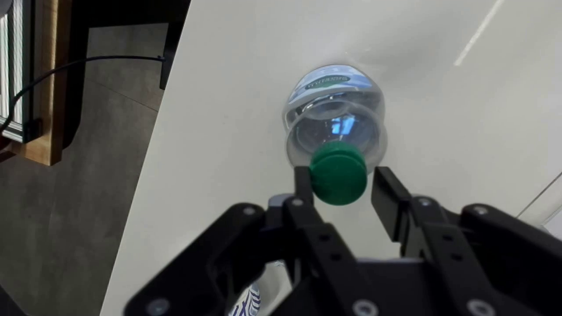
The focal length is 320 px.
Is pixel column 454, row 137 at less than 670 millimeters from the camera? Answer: yes
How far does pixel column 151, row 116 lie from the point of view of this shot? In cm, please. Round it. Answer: Around 139 centimeters.
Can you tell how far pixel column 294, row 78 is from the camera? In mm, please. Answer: It's 377 millimeters away.
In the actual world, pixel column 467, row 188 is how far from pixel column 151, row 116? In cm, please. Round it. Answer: Just about 129 centimeters.
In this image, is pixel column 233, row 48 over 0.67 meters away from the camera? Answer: no
